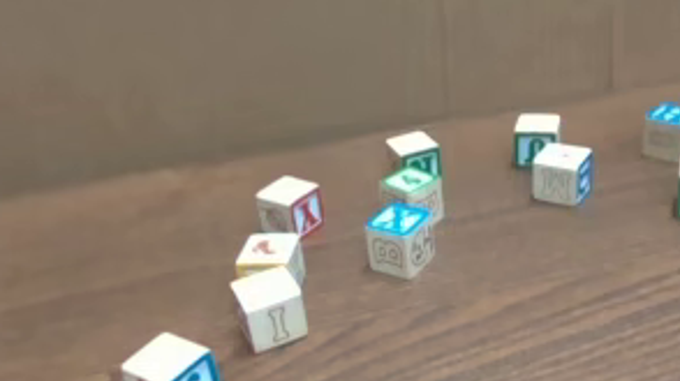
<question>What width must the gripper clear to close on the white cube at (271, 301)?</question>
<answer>Roughly 0.031 meters.</answer>
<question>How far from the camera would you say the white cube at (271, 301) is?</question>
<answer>Roughly 0.384 meters.</answer>
